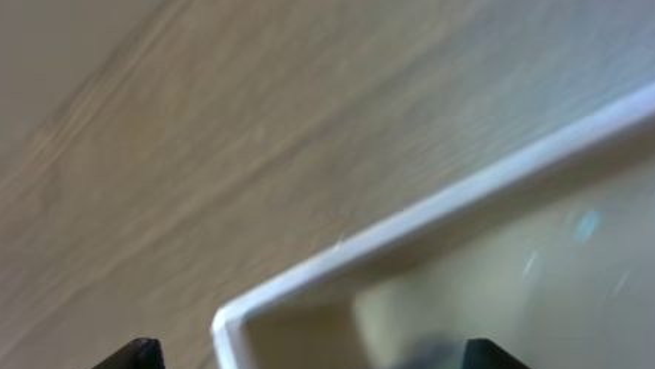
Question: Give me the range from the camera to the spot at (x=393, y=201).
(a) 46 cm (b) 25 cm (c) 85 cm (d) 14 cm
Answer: (b) 25 cm

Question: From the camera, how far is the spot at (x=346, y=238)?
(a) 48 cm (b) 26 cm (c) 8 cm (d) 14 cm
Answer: (b) 26 cm

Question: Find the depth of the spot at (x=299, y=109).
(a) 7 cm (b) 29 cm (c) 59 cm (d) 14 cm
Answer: (b) 29 cm

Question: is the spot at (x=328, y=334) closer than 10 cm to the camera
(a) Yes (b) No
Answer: (b) No

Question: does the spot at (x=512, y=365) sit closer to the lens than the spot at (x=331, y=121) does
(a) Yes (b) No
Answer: (a) Yes

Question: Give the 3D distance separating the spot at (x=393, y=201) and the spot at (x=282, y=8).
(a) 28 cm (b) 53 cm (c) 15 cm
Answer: (c) 15 cm

